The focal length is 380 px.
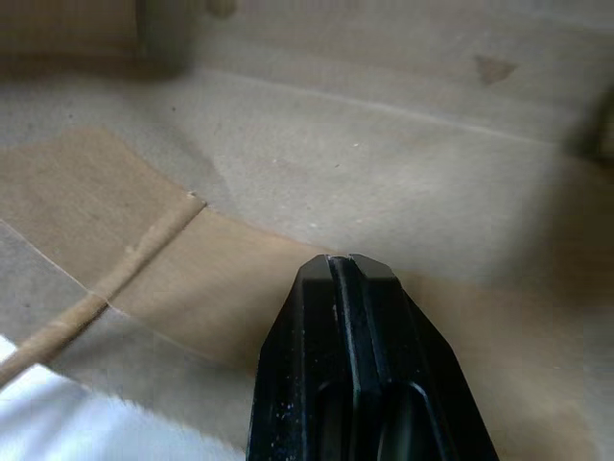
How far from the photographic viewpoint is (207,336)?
9.1 cm

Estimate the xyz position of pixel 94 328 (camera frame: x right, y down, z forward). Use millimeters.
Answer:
(-46, 22, 83)

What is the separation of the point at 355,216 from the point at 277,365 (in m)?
0.07

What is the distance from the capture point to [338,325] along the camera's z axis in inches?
2.61

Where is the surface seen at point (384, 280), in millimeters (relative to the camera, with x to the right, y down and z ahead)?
(17, 10, 78)

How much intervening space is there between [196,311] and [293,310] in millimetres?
38

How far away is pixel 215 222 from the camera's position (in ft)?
0.40

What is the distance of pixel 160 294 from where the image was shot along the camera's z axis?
0.10 metres

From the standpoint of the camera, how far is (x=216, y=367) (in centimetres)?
8.5

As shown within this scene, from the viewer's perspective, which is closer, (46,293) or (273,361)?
(273,361)

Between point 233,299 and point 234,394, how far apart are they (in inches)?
1.01

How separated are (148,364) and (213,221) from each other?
5.1 centimetres

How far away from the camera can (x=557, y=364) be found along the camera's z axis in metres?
0.09

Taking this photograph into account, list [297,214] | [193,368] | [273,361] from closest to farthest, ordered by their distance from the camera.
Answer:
[273,361] < [193,368] < [297,214]

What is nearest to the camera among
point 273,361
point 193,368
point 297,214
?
point 273,361

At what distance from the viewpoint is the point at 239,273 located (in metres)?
0.11

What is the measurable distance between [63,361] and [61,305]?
13 mm

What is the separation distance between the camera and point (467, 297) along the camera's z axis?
106mm

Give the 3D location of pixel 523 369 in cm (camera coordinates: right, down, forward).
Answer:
(5.5, 3.4, 9.2)

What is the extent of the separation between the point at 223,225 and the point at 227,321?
37mm

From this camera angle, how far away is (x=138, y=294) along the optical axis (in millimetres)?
94

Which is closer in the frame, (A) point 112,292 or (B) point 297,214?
(A) point 112,292
